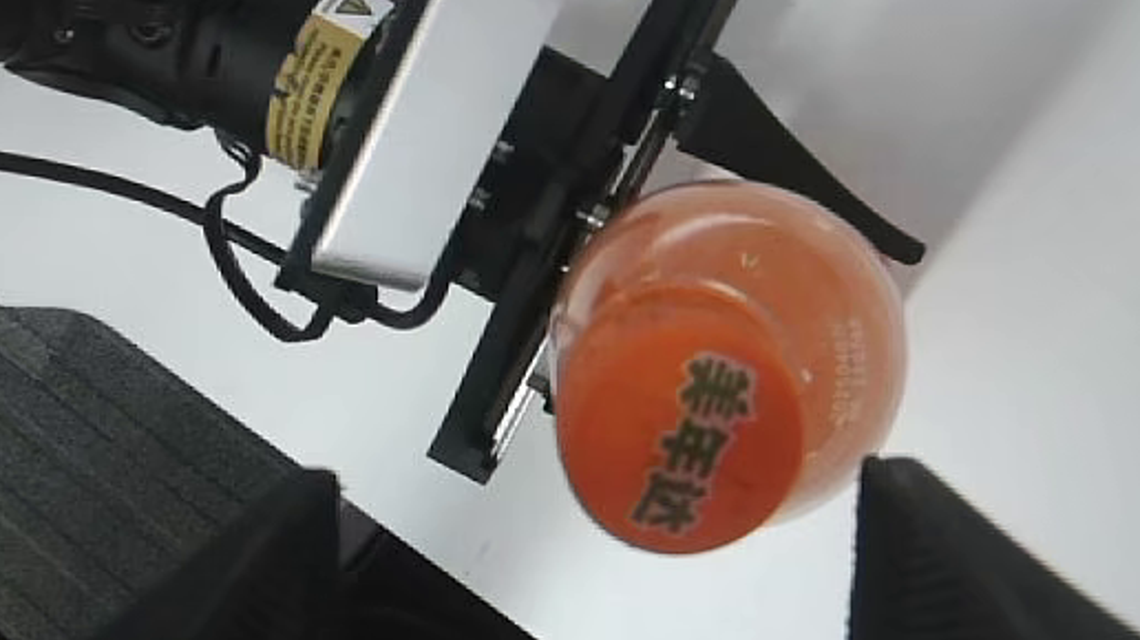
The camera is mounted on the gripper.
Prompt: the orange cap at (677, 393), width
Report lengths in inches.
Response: 1.1

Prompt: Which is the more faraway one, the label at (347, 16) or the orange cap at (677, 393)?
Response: label

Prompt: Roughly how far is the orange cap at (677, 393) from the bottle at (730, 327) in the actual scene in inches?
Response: 0.4

